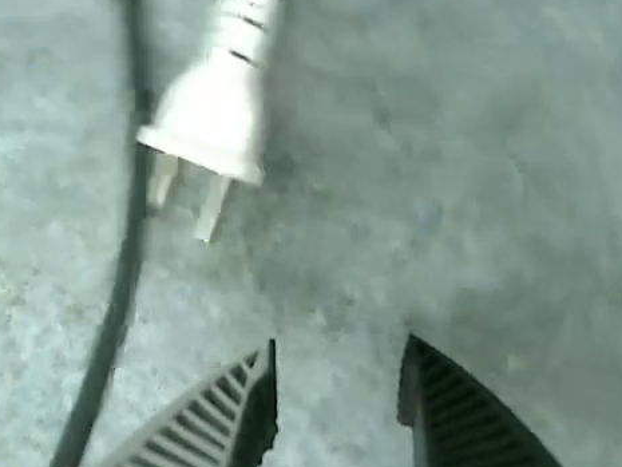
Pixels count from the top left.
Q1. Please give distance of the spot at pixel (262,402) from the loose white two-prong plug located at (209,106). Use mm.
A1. 61 mm

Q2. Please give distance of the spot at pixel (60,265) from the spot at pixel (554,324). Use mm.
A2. 116 mm

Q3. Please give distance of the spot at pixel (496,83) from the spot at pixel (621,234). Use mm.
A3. 41 mm

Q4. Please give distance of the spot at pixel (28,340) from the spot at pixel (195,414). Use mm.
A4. 74 mm

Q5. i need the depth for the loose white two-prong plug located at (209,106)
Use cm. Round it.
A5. 13 cm

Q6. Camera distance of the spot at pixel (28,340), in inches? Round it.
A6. 6 in

